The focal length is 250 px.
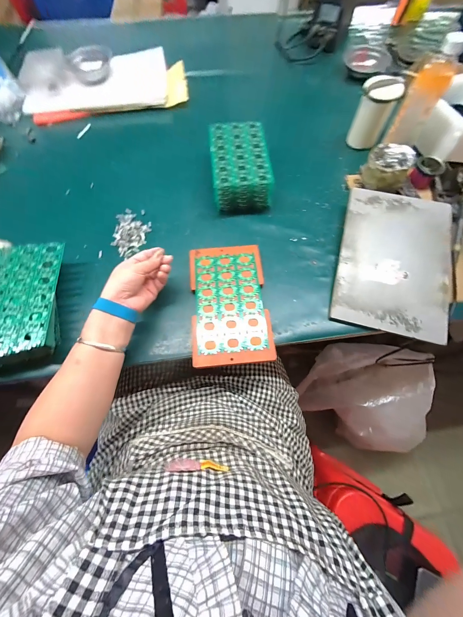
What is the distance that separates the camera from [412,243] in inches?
19.43

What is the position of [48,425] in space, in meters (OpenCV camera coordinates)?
(-0.236, 0.151, 0.316)

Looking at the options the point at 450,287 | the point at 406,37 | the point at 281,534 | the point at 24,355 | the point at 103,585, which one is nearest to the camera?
the point at 103,585

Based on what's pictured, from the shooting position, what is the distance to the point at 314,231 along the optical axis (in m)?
0.54

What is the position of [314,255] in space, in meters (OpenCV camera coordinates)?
(0.178, -0.114, 0.525)

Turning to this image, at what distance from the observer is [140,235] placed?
21.12 inches

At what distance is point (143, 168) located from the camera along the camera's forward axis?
2.204 feet

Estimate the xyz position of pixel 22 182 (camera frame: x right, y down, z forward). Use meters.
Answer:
(-0.524, -0.316, 0.615)

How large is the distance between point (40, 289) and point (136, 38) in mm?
1182

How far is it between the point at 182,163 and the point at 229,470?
0.76 m

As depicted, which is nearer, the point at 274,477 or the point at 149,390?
the point at 274,477

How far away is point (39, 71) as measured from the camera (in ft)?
2.36

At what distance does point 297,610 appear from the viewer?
0.17 meters

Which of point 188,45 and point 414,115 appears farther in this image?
point 188,45

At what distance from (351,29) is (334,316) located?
114.2 centimetres

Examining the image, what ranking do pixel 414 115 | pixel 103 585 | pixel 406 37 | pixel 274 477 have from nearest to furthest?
pixel 103 585 < pixel 274 477 < pixel 414 115 < pixel 406 37

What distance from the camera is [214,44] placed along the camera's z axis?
982 millimetres

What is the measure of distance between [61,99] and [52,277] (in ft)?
2.14

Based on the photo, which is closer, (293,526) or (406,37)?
(293,526)

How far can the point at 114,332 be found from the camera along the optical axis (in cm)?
37.2

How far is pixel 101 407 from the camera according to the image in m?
0.36

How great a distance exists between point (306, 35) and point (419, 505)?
1740mm

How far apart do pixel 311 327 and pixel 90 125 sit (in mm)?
809
